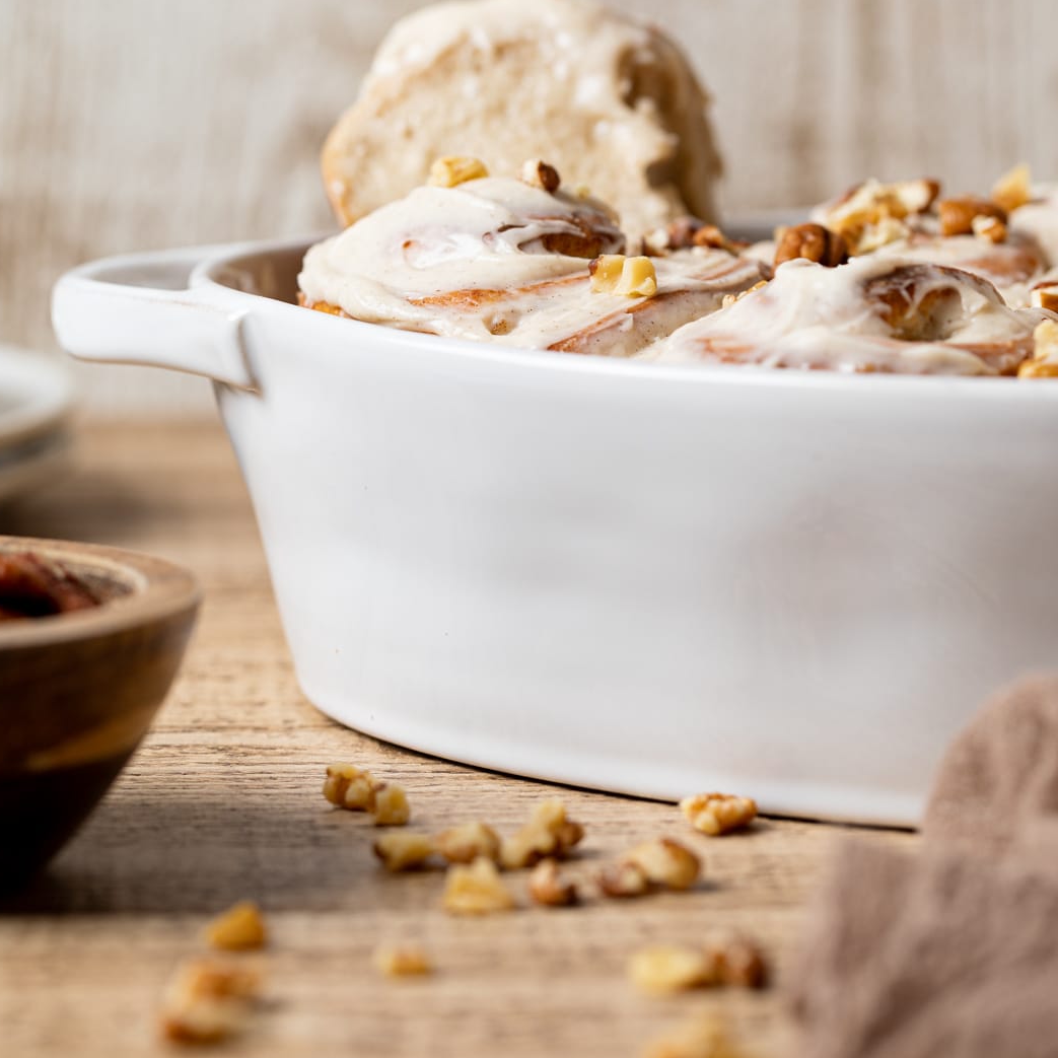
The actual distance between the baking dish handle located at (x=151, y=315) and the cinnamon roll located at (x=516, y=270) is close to 67 mm.
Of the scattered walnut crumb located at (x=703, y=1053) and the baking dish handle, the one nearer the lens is the scattered walnut crumb.
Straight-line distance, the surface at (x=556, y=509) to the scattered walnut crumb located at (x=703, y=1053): 116 mm.
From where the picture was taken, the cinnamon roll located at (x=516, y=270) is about 570 mm away.
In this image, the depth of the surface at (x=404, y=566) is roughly 554 mm.
